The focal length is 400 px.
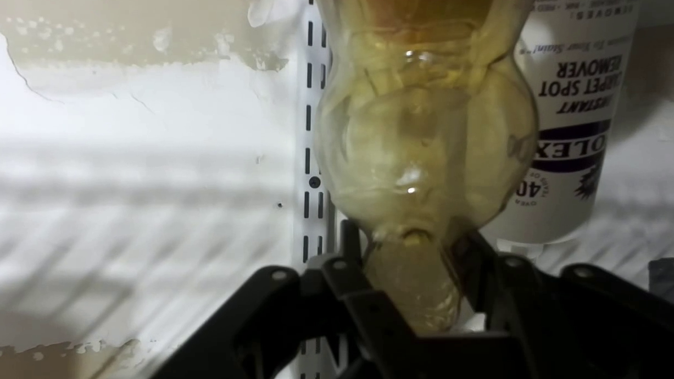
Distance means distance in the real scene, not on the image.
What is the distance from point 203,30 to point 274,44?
0.173 ft

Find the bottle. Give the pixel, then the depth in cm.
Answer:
(424,140), 13.2 cm

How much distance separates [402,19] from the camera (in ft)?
0.430

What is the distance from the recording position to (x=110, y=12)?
11.31 inches

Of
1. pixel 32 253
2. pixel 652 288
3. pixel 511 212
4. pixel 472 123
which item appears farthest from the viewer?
pixel 652 288

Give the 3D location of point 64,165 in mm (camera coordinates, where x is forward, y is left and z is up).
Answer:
(276, 188, 16)

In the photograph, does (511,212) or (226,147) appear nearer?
(511,212)

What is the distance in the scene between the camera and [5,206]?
267 millimetres

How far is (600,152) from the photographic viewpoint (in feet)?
0.750

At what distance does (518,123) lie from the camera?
136mm

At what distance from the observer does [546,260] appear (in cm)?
34.9

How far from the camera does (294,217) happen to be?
0.989ft

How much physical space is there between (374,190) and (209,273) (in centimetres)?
19.3

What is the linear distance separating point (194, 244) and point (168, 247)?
18 millimetres

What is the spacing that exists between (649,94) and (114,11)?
46.2 centimetres

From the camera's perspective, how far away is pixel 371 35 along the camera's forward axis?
0.137 meters

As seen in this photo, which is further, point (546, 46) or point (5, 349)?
point (5, 349)

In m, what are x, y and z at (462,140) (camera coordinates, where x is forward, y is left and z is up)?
(0.132, -0.041, 0.016)
